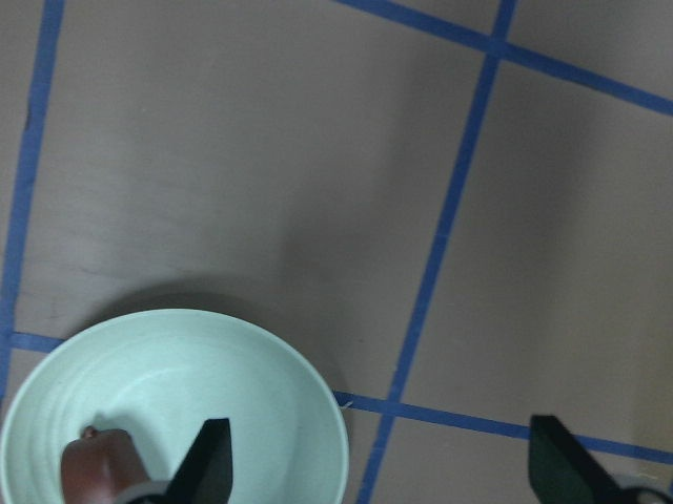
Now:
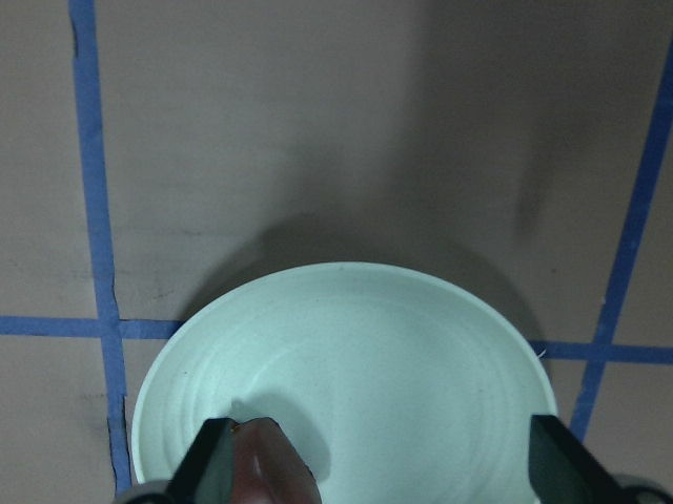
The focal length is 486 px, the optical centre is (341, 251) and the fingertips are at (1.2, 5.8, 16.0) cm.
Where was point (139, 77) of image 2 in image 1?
[72, 152]
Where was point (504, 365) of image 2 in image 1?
[316, 409]
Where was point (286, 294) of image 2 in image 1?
[155, 329]
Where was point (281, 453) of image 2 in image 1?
[128, 460]
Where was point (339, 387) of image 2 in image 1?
[187, 412]
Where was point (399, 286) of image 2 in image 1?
[242, 335]
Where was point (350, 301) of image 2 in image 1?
[206, 343]
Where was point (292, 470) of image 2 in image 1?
[134, 477]
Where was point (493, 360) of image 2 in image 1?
[309, 404]
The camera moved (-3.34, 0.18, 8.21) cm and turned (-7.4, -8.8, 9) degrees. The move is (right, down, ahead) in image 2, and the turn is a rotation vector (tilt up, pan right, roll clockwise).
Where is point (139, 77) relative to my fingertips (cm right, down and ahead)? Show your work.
Same point in image 1: (72, 152)
Lens distortion: small
Without the rotation = (72, 152) rotated by (7.4, 8.8, -9) degrees = (140, 131)
Parallax in y = 131 - 77 = 54 px
Pixels from centre = 131 - 251 = -120 px
Depth = (focal length × move down - pixels from centre × move ahead) / parallax = (486 × 0.18 - (-120) × 8.21) / 54 = (87.48 - (-985.2)) / 54 = 1072.68 / 54 = 19.9 cm
Right of the camera = (x - centre x) × depth / focal length = (139 - 341) × 19.9 / 486 = -8.3 cm
Down from the camera = (y - centre y) × depth / focal length = (77 - 251) × 19.9 / 486 = -7.1 cm
Offset = (right, down, depth) - fingertips = (-8.3, -7.1, 19.9) - (1.2, 5.8, 16.0) = (-9.5, -12.9, 3.9) cm
Between the fingers? no
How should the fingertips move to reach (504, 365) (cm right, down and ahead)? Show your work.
Same point in image 1: (316, 409)
Lens distortion: small
Without the rotation = (316, 409) rotated by (7.4, 8.8, -9) degrees = (410, 339)
Parallax in x = 410 - 504 = -94 px
Pixels from centre = 410 - 341 = 69 px
Depth = (focal length × move right - pixels from centre × move ahead) / parallax = (486 × (-3.34) - 69 × 8.21) / (-94) = (-1623.24 - 566.49) / (-94) = -2189.73 / (-94) = 23.3 cm
Right of the camera = (x - centre x) × depth / focal length = (504 - 341) × 23.3 / 486 = 7.8 cm
Down from the camera = (y - centre y) × depth / focal length = (365 - 251) × 23.3 / 486 = 5.5 cm
Offset = (right, down, depth) - fingertips = (7.8, 5.5, 23.3) - (1.2, 5.8, 16.0) = (6.6, -0.3, 7.3) cm
Between the fingers? no
